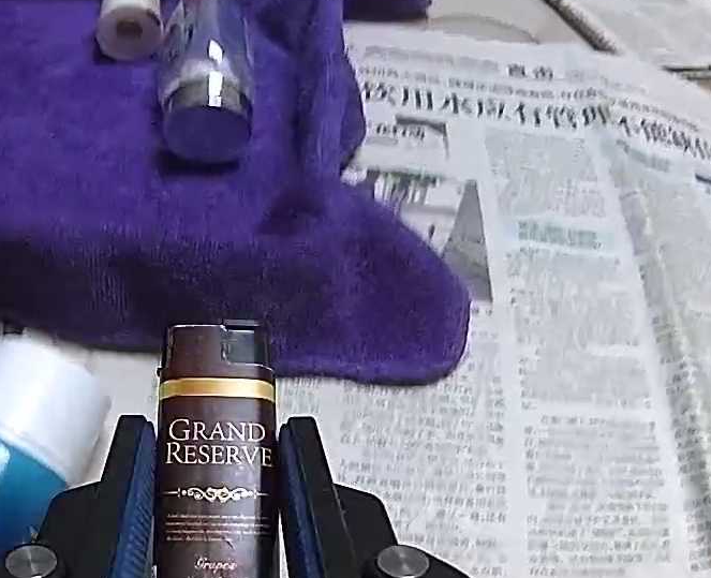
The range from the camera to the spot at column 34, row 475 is 13.1 centimetres.
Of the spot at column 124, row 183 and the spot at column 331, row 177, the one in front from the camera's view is the spot at column 331, row 177.
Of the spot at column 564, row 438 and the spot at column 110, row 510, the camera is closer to the spot at column 110, row 510.
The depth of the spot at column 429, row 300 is 19.9 centimetres.
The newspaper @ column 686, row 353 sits 21.7 centimetres from the camera.
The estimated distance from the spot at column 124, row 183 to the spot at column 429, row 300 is 11.5 centimetres.
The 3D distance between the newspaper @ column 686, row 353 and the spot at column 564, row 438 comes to 6.5 centimetres.
